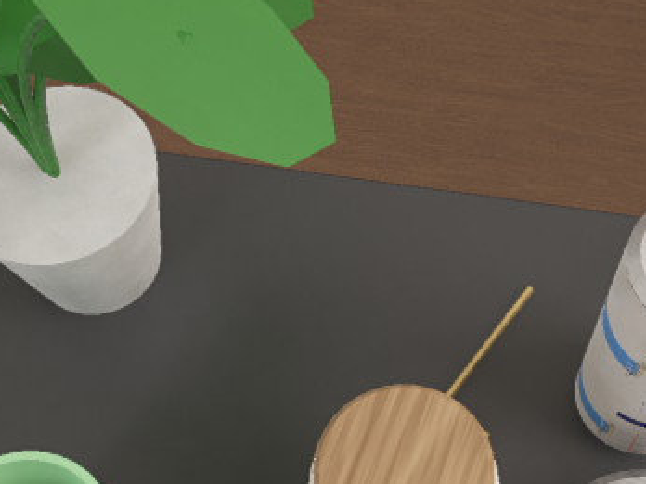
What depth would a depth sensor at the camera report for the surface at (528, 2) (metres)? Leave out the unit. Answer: 1.44
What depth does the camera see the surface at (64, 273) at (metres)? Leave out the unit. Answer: 0.47
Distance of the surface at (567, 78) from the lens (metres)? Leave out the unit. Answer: 1.38
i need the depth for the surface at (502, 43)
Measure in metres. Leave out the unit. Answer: 1.41
